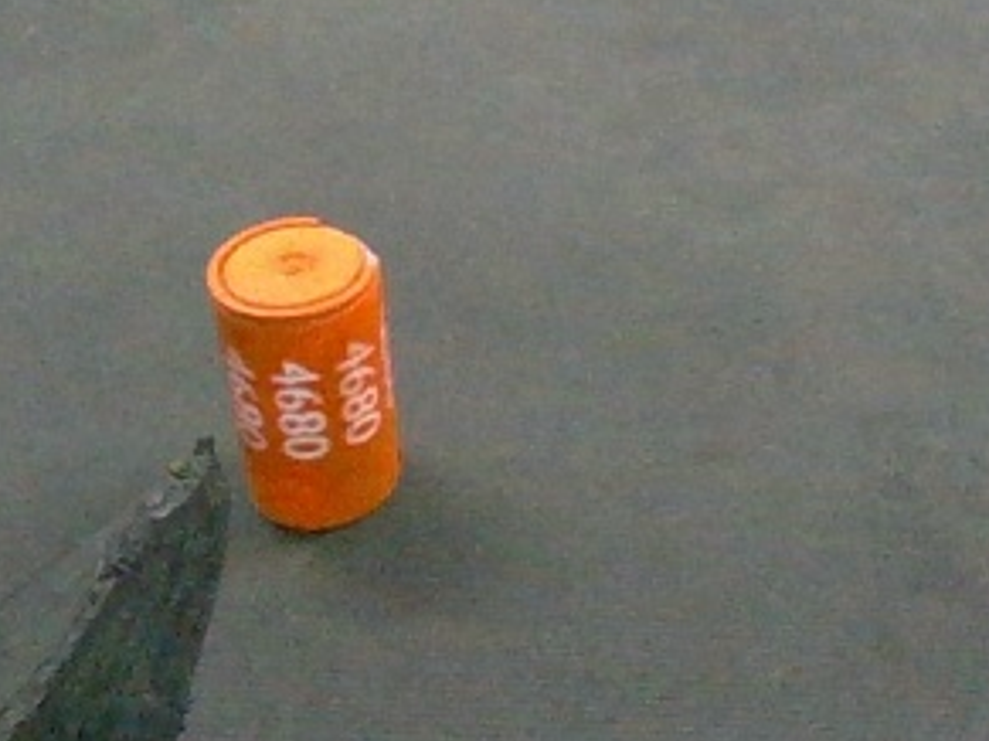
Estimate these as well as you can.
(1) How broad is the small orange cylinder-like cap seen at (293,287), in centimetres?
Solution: 4.1 centimetres
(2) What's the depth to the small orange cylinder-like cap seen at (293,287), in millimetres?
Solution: 361 millimetres
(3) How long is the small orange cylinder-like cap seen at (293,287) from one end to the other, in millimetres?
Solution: 90 millimetres
